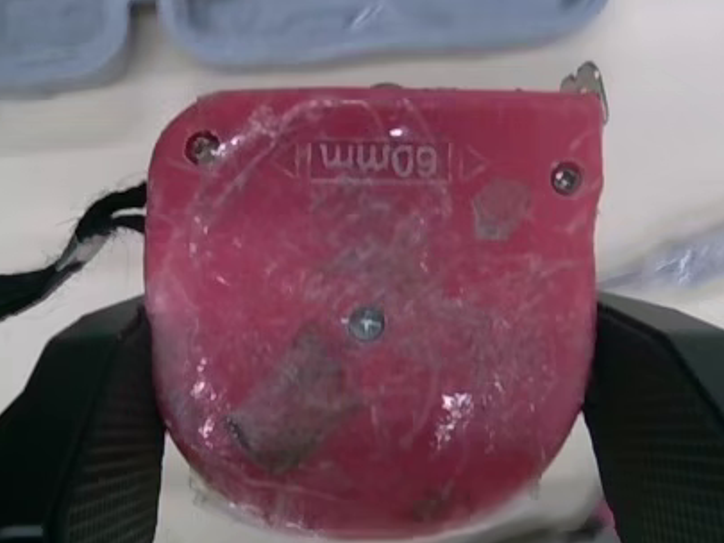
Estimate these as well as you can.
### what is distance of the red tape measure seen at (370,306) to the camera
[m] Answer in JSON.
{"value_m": 0.087}

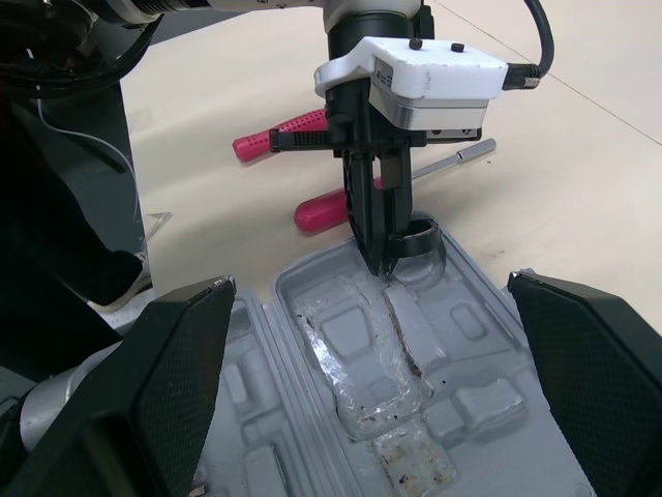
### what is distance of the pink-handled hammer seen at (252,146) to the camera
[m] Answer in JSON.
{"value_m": 0.373}

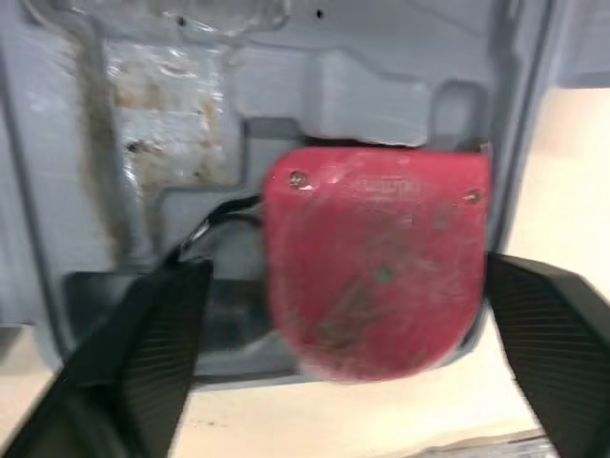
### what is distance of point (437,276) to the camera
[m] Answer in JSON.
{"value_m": 0.089}

